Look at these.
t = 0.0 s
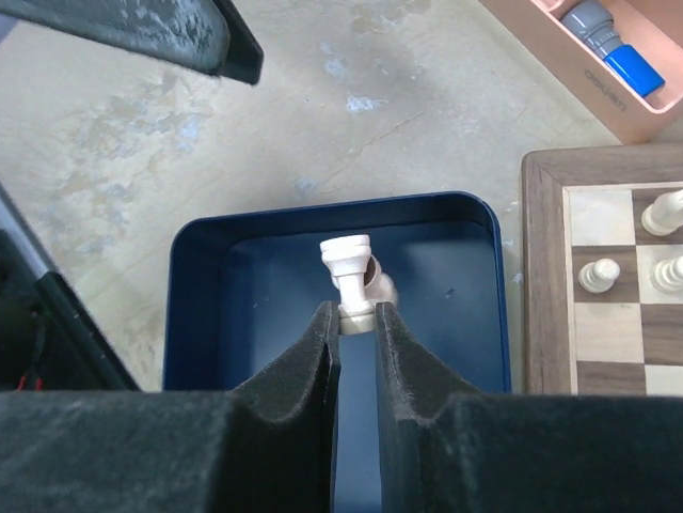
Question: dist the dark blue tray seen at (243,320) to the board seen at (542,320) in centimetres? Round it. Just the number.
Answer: 19

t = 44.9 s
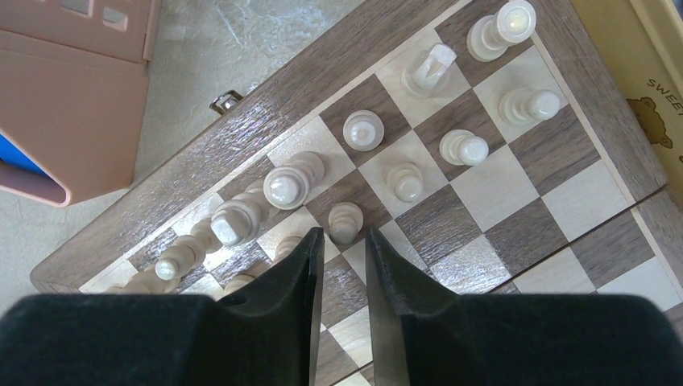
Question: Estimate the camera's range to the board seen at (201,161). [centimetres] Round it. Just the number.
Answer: 16

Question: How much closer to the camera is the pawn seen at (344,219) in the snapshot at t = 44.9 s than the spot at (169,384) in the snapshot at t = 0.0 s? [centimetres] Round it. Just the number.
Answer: 10

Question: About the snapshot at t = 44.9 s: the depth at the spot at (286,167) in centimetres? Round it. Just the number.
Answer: 12

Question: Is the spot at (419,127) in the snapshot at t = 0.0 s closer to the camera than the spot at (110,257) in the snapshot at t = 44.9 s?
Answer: No

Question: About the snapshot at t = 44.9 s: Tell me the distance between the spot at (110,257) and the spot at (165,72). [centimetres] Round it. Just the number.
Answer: 10

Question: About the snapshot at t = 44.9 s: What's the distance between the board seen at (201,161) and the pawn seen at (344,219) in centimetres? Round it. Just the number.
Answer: 7

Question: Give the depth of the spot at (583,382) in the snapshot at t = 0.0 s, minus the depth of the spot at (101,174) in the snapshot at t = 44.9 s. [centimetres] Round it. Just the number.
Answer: 6

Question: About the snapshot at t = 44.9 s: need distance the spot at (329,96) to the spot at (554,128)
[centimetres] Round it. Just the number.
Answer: 10

